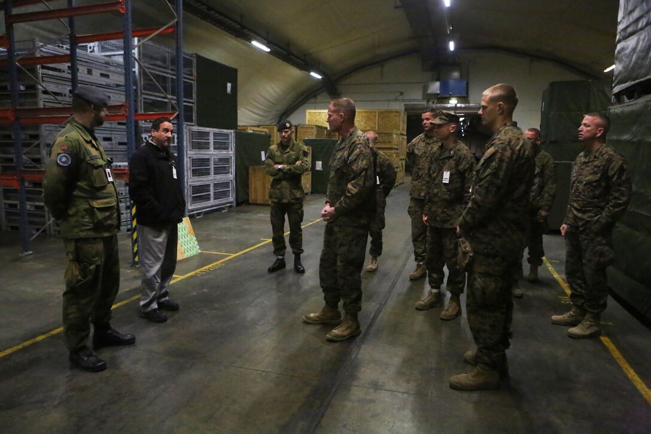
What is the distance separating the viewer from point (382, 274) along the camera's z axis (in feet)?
18.9

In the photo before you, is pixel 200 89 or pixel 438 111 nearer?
pixel 438 111

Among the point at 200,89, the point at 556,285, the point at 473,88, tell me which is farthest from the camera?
the point at 473,88

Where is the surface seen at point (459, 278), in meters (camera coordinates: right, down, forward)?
(1.30, 0.59, 4.19)

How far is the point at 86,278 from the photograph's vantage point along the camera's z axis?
3.02 m

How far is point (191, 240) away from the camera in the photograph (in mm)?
6527

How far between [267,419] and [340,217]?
1.63 m

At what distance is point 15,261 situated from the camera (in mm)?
5945

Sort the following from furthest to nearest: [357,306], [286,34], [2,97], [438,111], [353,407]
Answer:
[286,34]
[2,97]
[438,111]
[357,306]
[353,407]

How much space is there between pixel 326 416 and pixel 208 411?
28.4 inches

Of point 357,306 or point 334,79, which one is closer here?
point 357,306

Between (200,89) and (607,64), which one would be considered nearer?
(200,89)

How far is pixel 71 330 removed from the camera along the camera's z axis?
3066mm

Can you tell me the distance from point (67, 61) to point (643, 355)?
782 centimetres

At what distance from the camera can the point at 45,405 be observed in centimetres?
266

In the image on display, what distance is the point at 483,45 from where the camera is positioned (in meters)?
21.1

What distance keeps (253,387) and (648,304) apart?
12.5ft

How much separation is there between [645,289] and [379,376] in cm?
305

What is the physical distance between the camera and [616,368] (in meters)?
3.26

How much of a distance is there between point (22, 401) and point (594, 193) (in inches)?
180

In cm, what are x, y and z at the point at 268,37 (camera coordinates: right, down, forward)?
(-207, -656, 1575)

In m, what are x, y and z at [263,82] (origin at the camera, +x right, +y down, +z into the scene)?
(-2.80, -6.05, 19.47)

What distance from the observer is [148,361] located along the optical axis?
10.6 ft
